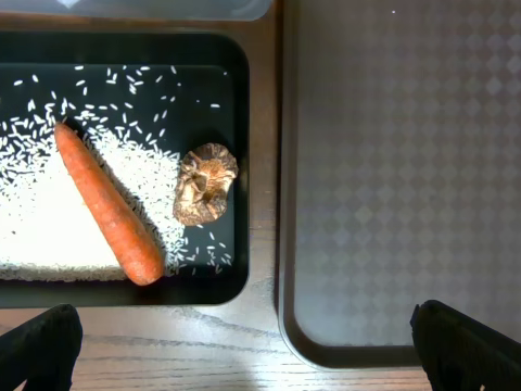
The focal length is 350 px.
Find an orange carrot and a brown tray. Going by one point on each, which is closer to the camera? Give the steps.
Orange carrot: pixel (132, 246), depth: about 25.3 cm
Brown tray: pixel (436, 85), depth: about 28.4 cm
Depths: 25.3 < 28.4
Answer: orange carrot
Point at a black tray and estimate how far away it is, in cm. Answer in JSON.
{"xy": [205, 52], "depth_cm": 26.4}
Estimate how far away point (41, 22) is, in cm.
26.5
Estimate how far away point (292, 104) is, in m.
0.280
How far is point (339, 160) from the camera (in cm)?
28.4
